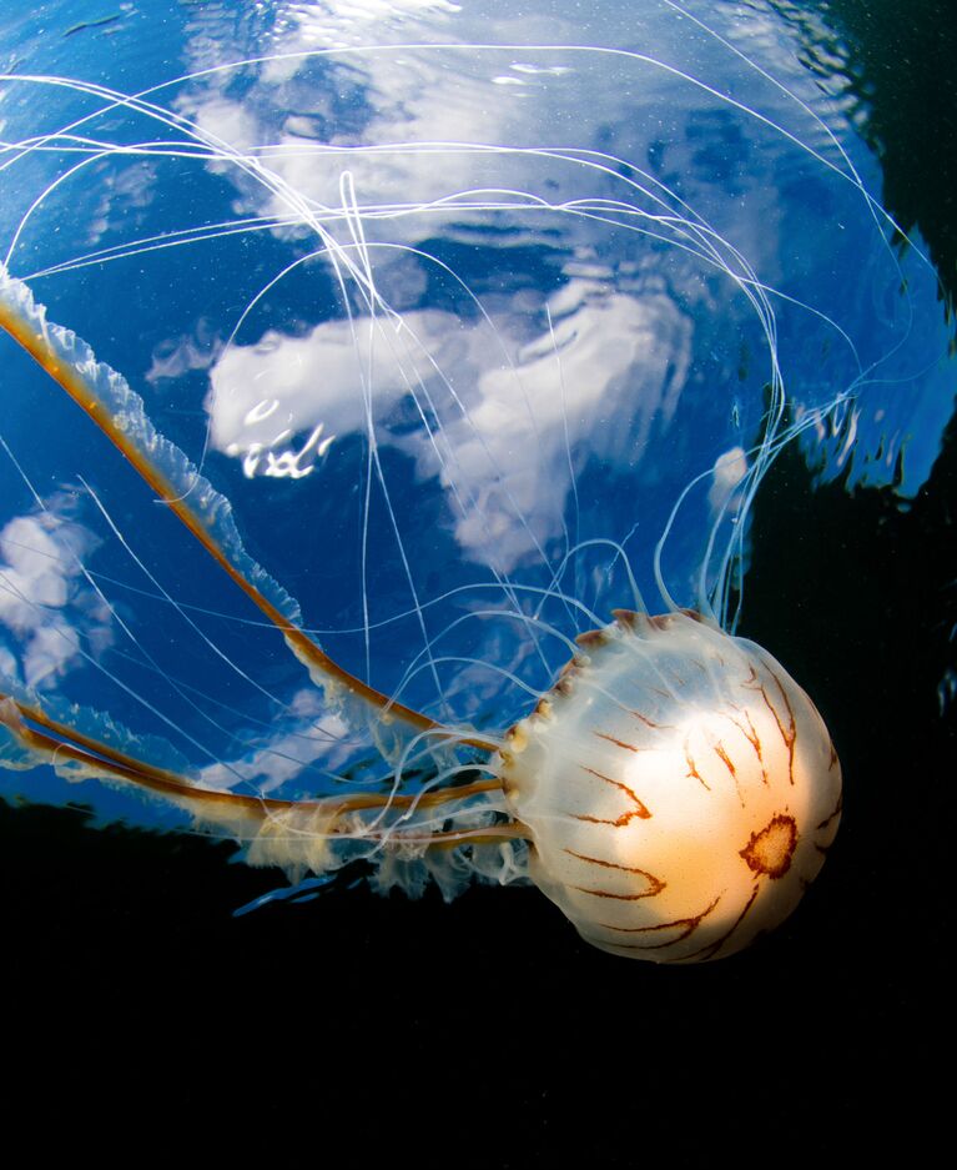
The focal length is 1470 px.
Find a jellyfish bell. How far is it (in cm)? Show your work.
Position in the image: (673, 788)
Edge pixels: (635, 613), (708, 958)
Apparent size = √((708 − 635)² + (958 − 613)²) = 353 px
Physical size ≈ 16.0 cm
Distance from the camera = focal length × physical size / apparent size = 1470 × 16.0 / 353 = 66.6 cm
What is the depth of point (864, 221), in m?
0.781
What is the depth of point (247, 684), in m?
0.677
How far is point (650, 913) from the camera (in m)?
0.664
